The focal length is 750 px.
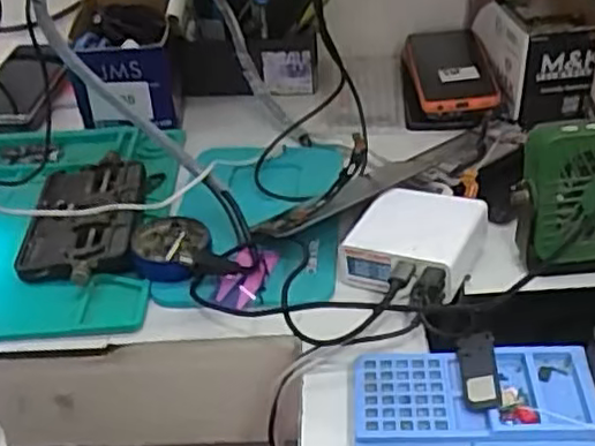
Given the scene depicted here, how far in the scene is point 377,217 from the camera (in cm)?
57.4

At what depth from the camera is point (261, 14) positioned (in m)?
0.769

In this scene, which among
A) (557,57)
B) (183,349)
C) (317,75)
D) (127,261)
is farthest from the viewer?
(317,75)

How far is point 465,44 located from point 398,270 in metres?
0.355

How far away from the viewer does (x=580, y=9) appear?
739mm

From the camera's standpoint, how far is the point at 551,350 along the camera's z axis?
18.35 inches

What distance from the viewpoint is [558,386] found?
456 mm

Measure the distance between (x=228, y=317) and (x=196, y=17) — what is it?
389 millimetres

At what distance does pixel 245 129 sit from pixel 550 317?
1.168 feet

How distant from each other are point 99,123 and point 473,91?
0.367 meters

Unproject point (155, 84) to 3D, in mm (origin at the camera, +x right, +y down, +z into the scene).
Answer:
(-134, -129, 732)

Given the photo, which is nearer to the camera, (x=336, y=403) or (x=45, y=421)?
(x=336, y=403)

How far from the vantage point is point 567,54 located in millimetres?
696

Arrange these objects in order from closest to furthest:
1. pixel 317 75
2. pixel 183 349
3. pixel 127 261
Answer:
1. pixel 183 349
2. pixel 127 261
3. pixel 317 75

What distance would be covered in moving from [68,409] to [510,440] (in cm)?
33.1

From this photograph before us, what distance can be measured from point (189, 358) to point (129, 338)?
0.144 feet

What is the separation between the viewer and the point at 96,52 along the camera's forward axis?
0.736 meters

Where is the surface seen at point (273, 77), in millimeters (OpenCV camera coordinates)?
(-24, -152, 812)

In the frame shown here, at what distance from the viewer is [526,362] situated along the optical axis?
465 millimetres

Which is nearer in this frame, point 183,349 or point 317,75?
point 183,349

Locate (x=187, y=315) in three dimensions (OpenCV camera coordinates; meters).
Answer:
(-0.080, 0.067, 0.546)

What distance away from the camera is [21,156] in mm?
751

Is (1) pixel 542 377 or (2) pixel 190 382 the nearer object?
(1) pixel 542 377
